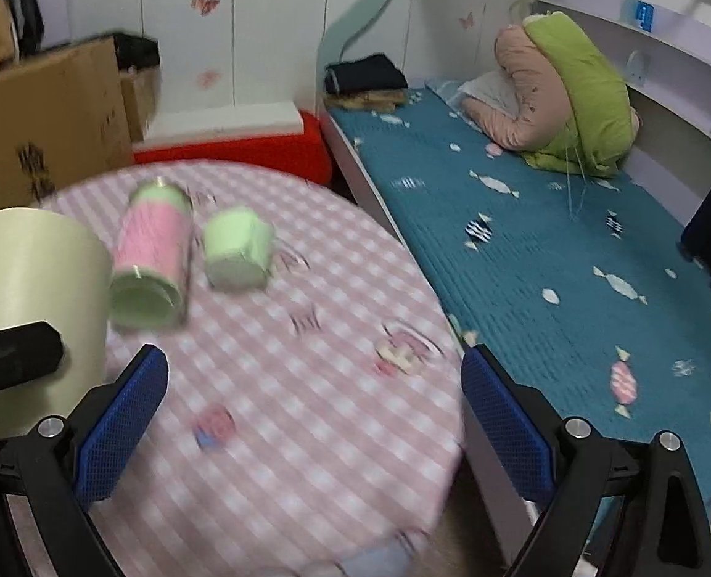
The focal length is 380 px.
Distance of the point at (469, 106) from the lens? Round it.
Answer: It's about 139 cm away.
How far back from the point at (284, 359) is the point at (544, 274) along the optical axis? Round it.
Answer: It's 53 cm deeper.
Could you estimate how far the point at (282, 335) is from the camera? Round it.
Answer: Roughly 29 cm.
What's the depth of the point at (40, 33) in this frame? Round it.
Answer: Close to 84 cm.
Please determine how far apart the point at (282, 335) and the point at (544, 274) are. Round it.
Answer: 71 cm or so.
